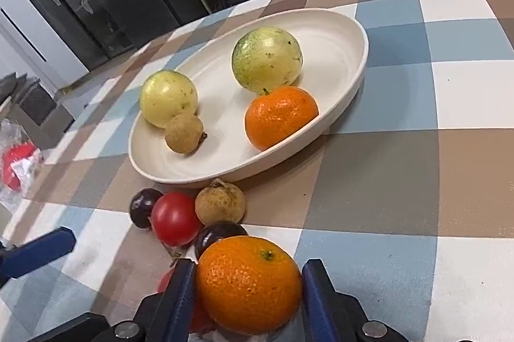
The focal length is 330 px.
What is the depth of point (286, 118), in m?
0.161
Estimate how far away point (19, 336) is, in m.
0.213
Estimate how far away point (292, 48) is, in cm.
20.0
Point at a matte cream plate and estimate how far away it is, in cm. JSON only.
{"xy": [335, 43], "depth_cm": 23.1}
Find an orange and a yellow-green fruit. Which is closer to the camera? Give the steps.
Orange: pixel (249, 282), depth ~ 10.8 cm
Yellow-green fruit: pixel (267, 60), depth ~ 19.8 cm
Depths: 10.8 < 19.8
Answer: orange
